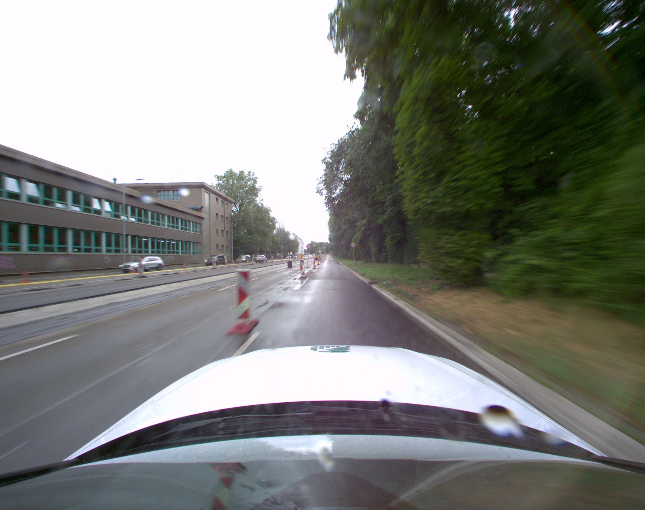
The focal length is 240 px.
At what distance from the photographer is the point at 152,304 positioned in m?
7.21

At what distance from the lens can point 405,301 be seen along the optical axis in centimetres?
690

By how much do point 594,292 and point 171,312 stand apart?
894 centimetres

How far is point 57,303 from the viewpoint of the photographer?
299 inches

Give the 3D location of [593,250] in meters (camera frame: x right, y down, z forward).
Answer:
(4.98, -0.05, 4.52)

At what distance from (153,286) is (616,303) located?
15.5m

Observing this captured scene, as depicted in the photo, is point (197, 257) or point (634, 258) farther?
point (197, 257)

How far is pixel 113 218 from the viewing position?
29508mm

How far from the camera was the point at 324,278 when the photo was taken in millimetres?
15892

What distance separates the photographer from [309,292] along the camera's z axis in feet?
31.9

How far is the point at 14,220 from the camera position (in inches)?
793

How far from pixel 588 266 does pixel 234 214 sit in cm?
7666

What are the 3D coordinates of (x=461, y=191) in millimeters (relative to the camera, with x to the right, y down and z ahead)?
(4182, -1909, 7486)

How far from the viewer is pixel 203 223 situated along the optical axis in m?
50.7

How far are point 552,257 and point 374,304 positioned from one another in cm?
416

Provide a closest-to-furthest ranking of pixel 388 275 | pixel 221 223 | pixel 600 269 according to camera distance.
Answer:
pixel 600 269 < pixel 388 275 < pixel 221 223

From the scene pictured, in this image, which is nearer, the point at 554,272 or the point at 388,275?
the point at 554,272

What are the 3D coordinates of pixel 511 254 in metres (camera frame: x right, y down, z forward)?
(4.38, 0.01, 5.74)

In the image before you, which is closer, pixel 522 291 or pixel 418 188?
pixel 522 291

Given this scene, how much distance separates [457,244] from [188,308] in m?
7.80

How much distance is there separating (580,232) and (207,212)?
57909mm

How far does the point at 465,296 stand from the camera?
6410mm

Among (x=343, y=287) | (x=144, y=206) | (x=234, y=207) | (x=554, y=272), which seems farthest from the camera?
(x=234, y=207)
